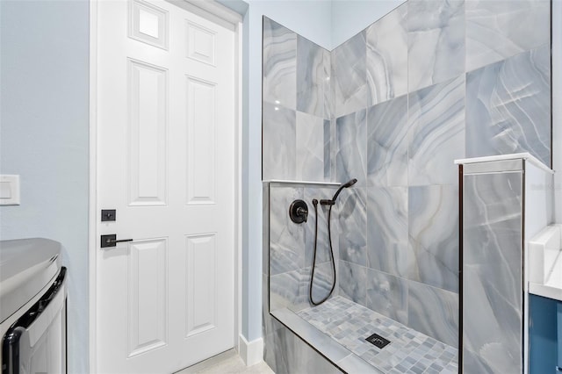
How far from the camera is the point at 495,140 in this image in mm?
1200

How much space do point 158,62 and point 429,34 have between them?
1614 millimetres

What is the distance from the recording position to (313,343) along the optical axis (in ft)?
4.16

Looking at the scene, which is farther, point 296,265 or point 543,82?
point 296,265

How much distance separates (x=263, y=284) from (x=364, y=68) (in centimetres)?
171

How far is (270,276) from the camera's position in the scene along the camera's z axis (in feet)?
5.16

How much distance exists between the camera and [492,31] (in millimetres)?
1220

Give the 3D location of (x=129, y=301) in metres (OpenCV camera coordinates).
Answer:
(-0.82, 0.62, 1.29)

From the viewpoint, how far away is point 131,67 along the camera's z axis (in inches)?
51.4

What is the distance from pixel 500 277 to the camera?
685mm

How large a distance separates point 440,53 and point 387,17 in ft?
1.62

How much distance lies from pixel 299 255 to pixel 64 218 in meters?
1.32

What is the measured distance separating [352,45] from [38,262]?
2.16m

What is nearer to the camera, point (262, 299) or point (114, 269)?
point (114, 269)

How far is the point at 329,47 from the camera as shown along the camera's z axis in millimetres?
2051

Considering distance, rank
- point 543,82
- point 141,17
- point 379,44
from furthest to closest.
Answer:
point 379,44, point 141,17, point 543,82

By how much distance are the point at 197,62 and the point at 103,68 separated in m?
0.51

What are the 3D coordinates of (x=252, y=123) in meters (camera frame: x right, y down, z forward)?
(-0.19, -0.42, 1.58)

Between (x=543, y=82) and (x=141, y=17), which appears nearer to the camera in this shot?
(x=543, y=82)

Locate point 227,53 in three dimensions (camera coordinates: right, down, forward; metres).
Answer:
(-0.36, -0.92, 1.64)

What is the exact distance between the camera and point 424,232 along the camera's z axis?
1.46 metres

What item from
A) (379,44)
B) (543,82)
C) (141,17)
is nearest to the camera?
(543,82)

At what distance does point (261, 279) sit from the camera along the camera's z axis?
1604 mm
